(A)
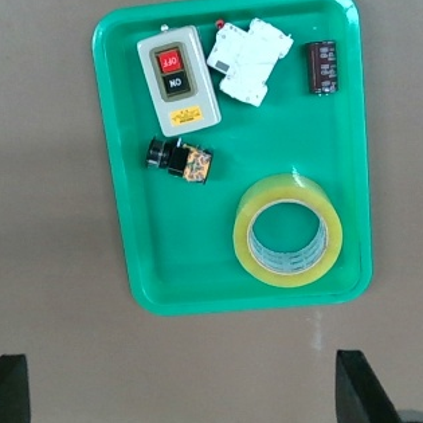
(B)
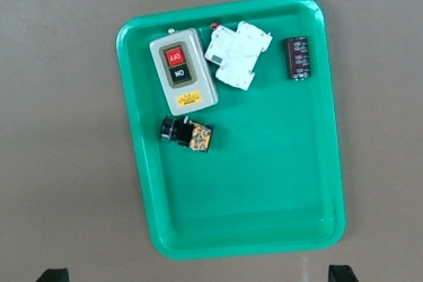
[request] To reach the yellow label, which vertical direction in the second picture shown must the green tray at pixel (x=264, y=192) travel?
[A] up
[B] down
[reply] [A]
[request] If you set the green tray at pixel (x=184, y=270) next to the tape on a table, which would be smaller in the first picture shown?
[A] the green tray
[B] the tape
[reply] [B]
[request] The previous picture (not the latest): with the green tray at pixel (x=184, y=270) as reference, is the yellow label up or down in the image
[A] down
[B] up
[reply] [B]
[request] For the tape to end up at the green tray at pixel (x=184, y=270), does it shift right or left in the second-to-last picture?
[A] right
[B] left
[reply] [B]
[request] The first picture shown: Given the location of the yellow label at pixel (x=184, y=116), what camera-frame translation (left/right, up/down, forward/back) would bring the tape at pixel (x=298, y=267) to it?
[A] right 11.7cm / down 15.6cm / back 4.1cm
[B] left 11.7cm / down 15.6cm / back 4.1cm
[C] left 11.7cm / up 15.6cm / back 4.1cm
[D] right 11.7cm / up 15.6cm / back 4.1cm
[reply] [C]
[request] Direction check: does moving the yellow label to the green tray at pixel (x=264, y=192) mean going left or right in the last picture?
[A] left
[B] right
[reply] [B]
